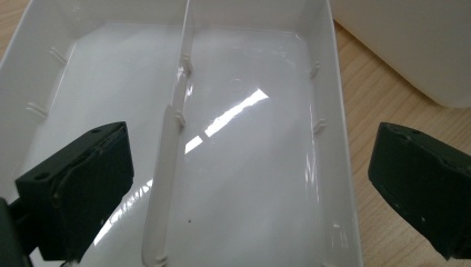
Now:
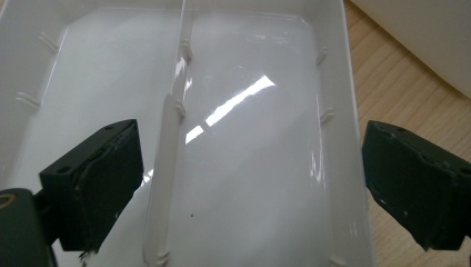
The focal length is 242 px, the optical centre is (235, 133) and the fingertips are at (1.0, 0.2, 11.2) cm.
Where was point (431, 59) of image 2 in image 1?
[403, 68]
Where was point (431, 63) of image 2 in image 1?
[403, 72]
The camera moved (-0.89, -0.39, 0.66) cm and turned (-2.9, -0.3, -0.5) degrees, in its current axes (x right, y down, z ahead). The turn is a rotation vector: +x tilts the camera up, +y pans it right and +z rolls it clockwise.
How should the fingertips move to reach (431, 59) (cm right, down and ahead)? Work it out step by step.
Same point in image 1: (403, 68)
Lens distortion: small
With the camera's turn undone = (403, 68) rotated by (2.9, 0.3, 0.5) degrees = (408, 56)
Parallax in x = 408 - 431 = -23 px
Pixels from centre = 408 - 235 = 173 px
Depth = (focal length * move right - pixels from centre * move ahead) / parallax = (242 * (-0.89) - 173 * 0.66) / (-23) = (-215.38 - 114.18) / (-23) = -329.56 / (-23) = 14.3 cm
Right of the camera = (x - centre x) * depth / focal length = (431 - 235) * 14.3 / 242 = 11.6 cm
Down from the camera = (y - centre y) * depth / focal length = (59 - 133) * 14.3 / 242 = -4.4 cm
Offset = (right, down, depth) - fingertips = (11.6, -4.4, 14.3) - (1.0, 0.2, 11.2) = (10.6, -4.6, 3.1) cm
If I closed now, would that point be between the fingertips? no
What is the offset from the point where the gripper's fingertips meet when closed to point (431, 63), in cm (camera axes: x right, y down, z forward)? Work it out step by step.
Same point in image 1: (403, 72)
Lens distortion: small
With the camera's turn undone = (403, 72) rotated by (2.9, 0.3, 0.5) degrees = (408, 60)
Parallax in x = 408 - 431 = -23 px
Pixels from centre = 408 - 235 = 173 px
Depth = (focal length * move right - pixels from centre * move ahead) / parallax = (242 * (-0.89) - 173 * 0.66) / (-23) = (-215.38 - 114.18) / (-23) = -329.56 / (-23) = 14.3 cm
Right of the camera = (x - centre x) * depth / focal length = (431 - 235) * 14.3 / 242 = 11.6 cm
Down from the camera = (y - centre y) * depth / focal length = (63 - 133) * 14.3 / 242 = -4.1 cm
Offset = (right, down, depth) - fingertips = (11.6, -4.1, 14.3) - (1.0, 0.2, 11.2) = (10.6, -4.3, 3.1) cm
If I closed now, would that point be between the fingertips? no
